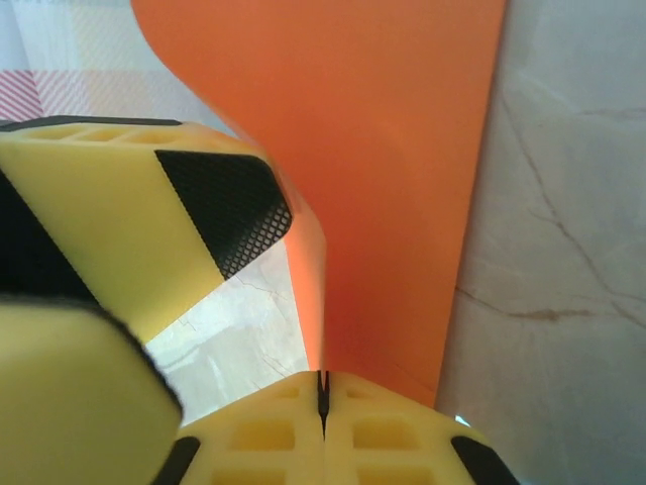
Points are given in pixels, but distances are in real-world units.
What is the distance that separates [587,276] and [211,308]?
0.545ft

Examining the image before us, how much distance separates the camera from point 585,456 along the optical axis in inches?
2.54

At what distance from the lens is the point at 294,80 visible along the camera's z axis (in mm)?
76

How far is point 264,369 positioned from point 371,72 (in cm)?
12.7

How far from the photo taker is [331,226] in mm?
81

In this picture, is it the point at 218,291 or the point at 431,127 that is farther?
the point at 218,291

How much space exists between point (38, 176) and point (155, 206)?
0.77 inches

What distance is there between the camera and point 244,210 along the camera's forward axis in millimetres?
74

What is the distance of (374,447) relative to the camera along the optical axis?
7.1 centimetres

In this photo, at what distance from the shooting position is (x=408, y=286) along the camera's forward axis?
3.05 inches

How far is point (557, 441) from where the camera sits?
68 mm

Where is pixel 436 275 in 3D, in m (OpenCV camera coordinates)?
(0.022, 0.006, 0.075)

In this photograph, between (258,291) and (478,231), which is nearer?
(478,231)

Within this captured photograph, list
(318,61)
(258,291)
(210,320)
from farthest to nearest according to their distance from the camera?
1. (210,320)
2. (258,291)
3. (318,61)

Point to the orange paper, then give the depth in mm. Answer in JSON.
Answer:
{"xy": [394, 152], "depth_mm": 71}

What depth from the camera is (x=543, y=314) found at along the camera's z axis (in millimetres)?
64

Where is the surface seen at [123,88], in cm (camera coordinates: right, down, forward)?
(-10.6, -8.5, 21.5)
